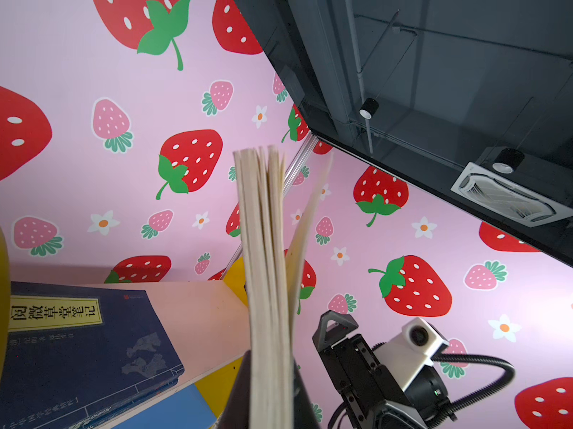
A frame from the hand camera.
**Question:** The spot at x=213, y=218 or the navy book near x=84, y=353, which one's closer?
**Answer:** The navy book near x=84, y=353.

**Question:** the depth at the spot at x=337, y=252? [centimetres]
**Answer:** Around 85.4 cm.

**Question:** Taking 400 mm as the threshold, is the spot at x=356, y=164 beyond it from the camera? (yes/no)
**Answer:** Yes.

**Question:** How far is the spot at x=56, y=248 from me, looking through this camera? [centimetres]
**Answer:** Around 46.5 cm.

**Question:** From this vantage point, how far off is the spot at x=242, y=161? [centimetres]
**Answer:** Around 7.5 cm.

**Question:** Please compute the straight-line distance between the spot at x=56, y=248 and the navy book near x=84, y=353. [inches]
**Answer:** Around 14.5 in.

